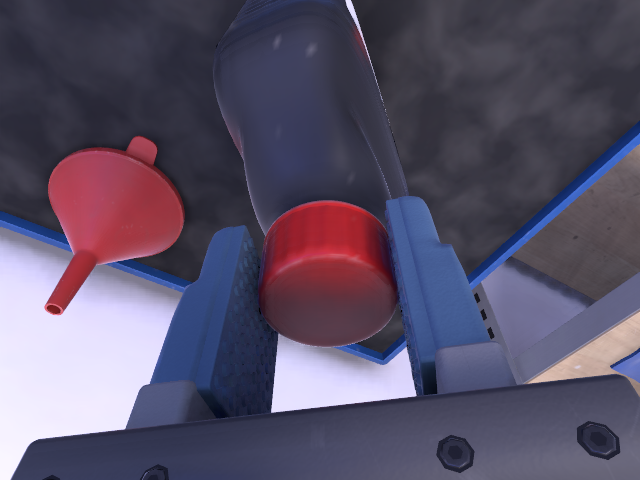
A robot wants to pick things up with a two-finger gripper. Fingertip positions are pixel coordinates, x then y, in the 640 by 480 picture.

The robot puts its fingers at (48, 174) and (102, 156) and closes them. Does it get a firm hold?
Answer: No

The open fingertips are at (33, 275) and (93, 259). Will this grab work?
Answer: Yes

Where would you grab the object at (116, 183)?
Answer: [[17, 238], [135, 296]]

